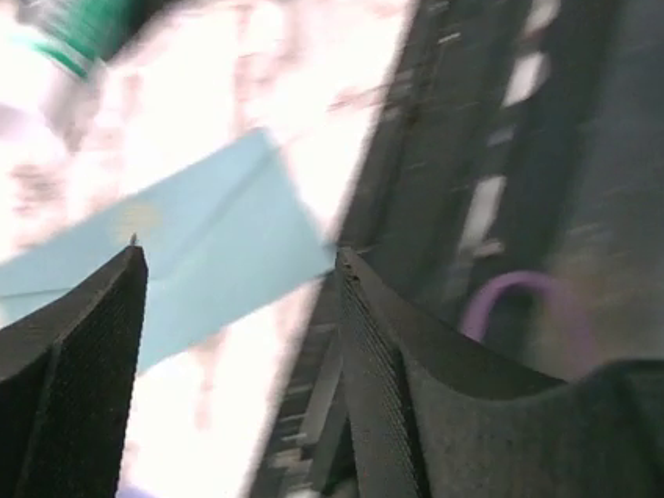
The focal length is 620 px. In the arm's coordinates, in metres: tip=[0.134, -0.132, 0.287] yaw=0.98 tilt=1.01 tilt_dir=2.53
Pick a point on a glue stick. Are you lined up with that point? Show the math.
Glue stick: pixel (77, 8)
Going straight down, the gripper lands at: (249, 266)
Offset right in the image ~ -0.034 m
Offset up in the image ~ 0.052 m
Image right, in the arm's axes = (cos(yaw), sin(yaw)) = (cos(0.98), sin(0.98)) = (0.557, 0.830)
Image up, in the arm's axes = (-sin(yaw), cos(yaw)) = (-0.830, 0.557)
Move = offset right * image right + offset up * image up = -0.034 * (0.557, 0.830) + 0.052 * (-0.830, 0.557) = (-0.062, 0.001) m
Goal = tip + move = (0.134, -0.132) + (-0.062, 0.001) = (0.072, -0.131) m
Distance to move = sqrt((-0.062)**2 + 0.001**2) = 0.062 m
Lined up (within 0.02 m)? 0.062 >= 0.02, so no
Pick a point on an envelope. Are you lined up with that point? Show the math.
Envelope: pixel (226, 232)
Going straight down, the gripper lands at: (249, 266)
Offset right in the image ~ -0.017 m
Offset up in the image ~ 0.024 m
Image right, in the arm's axes = (cos(yaw), sin(yaw)) = (cos(0.98), sin(0.98)) = (0.557, 0.830)
Image up, in the arm's axes = (-sin(yaw), cos(yaw)) = (-0.830, 0.557)
Move = offset right * image right + offset up * image up = -0.017 * (0.557, 0.830) + 0.024 * (-0.830, 0.557) = (-0.029, -0.001) m
Goal = tip + move = (0.134, -0.132) + (-0.029, -0.001) = (0.105, -0.133) m
Distance to move = sqrt((-0.029)**2 + (-0.001)**2) = 0.029 m
Lined up (within 0.02 m)? 0.029 >= 0.02, so no
